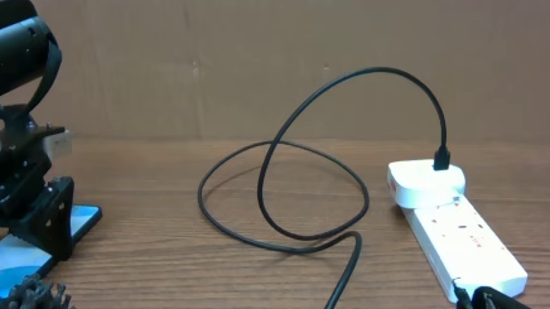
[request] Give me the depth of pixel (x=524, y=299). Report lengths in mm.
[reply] 325 millimeters
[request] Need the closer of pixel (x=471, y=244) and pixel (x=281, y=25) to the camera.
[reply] pixel (x=471, y=244)
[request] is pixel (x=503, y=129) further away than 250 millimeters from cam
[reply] yes
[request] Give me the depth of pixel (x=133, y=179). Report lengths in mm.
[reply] 533 millimeters
